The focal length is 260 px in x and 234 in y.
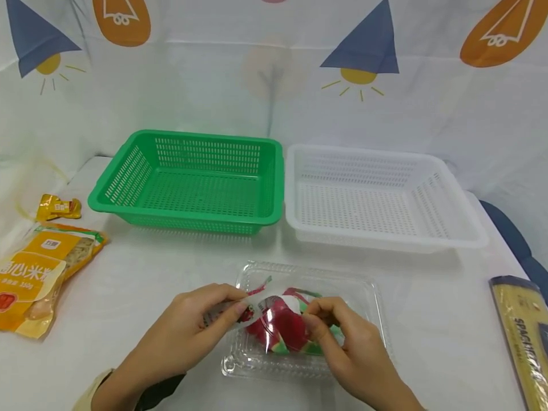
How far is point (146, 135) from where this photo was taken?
1.891 feet

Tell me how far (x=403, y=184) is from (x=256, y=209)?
1.203ft

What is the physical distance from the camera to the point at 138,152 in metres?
0.574

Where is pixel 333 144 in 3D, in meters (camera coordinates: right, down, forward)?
(0.134, -0.154, 0.614)

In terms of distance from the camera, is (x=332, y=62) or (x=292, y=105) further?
(x=292, y=105)

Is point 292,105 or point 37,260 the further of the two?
point 292,105

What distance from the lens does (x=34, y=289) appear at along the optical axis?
38.6cm

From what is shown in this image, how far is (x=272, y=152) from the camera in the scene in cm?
59.4

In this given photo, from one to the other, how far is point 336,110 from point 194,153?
1.116 ft

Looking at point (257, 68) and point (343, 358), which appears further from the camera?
point (257, 68)

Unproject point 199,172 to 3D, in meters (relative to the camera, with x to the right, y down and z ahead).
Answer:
(-0.189, -0.094, 0.643)

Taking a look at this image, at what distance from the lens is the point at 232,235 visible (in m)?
0.542

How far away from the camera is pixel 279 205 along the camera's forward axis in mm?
484

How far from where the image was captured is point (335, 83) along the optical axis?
51.6cm

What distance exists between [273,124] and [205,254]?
34.7 centimetres

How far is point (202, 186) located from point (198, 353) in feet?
1.503

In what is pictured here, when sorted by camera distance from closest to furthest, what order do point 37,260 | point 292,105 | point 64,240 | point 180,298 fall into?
point 180,298
point 37,260
point 64,240
point 292,105

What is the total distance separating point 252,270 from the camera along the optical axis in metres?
0.404

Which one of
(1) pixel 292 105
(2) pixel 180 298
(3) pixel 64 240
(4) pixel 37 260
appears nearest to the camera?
(2) pixel 180 298

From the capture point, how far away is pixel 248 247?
52.9 centimetres

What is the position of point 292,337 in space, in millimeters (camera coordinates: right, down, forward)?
(24, 195, 350)

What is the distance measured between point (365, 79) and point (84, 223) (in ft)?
2.095

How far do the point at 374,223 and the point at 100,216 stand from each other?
0.606 m
